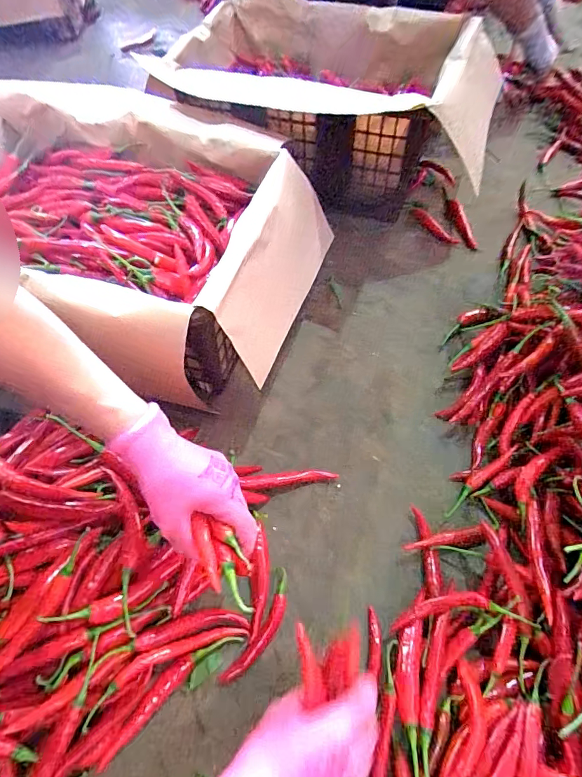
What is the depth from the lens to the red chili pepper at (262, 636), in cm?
45.0
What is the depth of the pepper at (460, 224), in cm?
77.7
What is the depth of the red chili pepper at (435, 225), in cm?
78.6
